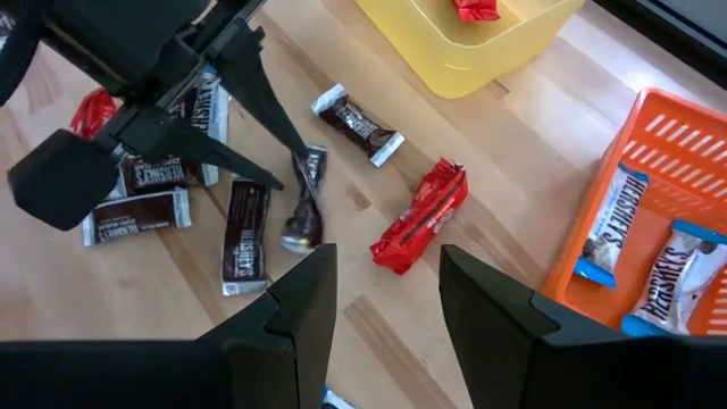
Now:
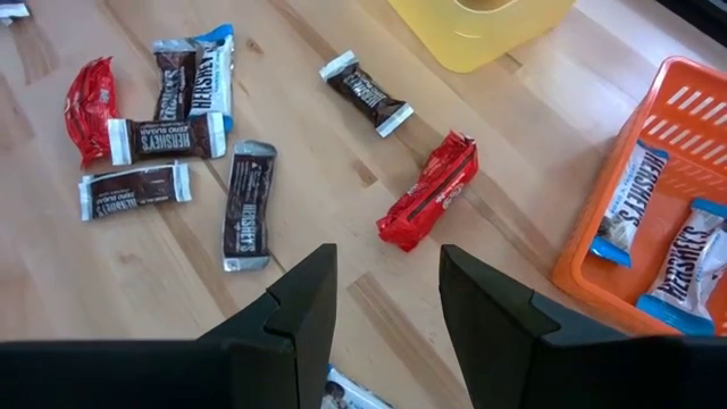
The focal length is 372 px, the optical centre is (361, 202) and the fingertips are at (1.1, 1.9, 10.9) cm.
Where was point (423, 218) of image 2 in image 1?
[415, 242]
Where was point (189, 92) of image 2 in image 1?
[188, 123]
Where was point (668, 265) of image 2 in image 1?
[650, 285]
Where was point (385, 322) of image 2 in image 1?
[380, 343]
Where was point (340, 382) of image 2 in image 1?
[336, 403]
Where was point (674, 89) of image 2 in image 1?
[651, 117]
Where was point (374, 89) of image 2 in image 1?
[365, 120]
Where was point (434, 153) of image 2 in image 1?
[425, 179]
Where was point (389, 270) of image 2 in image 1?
[383, 293]
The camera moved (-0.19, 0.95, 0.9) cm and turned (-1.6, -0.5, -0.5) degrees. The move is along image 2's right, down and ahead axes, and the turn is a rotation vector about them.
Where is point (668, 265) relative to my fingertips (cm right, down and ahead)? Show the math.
In image 1: (650, 285)
Lens distortion: small
With the camera's turn undone = (650, 285) rotated by (1.6, 0.5, 0.5) degrees = (653, 277)
Disparity in x = 653 - 668 = -15 px
Pixels from centre = 653 - 361 = 292 px
Depth = (focal length * move right - pixels from centre * move ahead) / disparity = (372 * (-0.19) - 292 * 0.9) / (-15) = (-70.68 - 262.8) / (-15) = -333.48 / (-15) = 22.2 cm
Right of the camera: about 18.6 cm
Down from the camera: about 3.8 cm
Offset = (right, down, depth) - fingertips = (18.6, 3.8, 22.2) - (1.1, 1.9, 10.9) = (17.5, 1.9, 11.3) cm
Between the fingers? no
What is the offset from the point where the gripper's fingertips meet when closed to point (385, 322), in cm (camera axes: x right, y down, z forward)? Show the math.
In image 1: (380, 343)
Lens distortion: small
With the camera's turn undone = (380, 343) rotated by (1.6, 0.5, 0.5) degrees = (382, 331)
Disparity in y = 331 - 322 = 9 px, too small to triangulate
Depth by eye: about 22.2 cm
Right of the camera = (x - centre x) * depth / focal length = (385 - 361) * 22.2 / 372 = 1.4 cm
Down from the camera = (y - centre y) * depth / focal length = (322 - 202) * 22.2 / 372 = 7.2 cm
Offset = (right, down, depth) - fingertips = (1.4, 7.2, 22.2) - (1.1, 1.9, 10.9) = (0.3, 5.3, 11.3) cm
Between the fingers? no
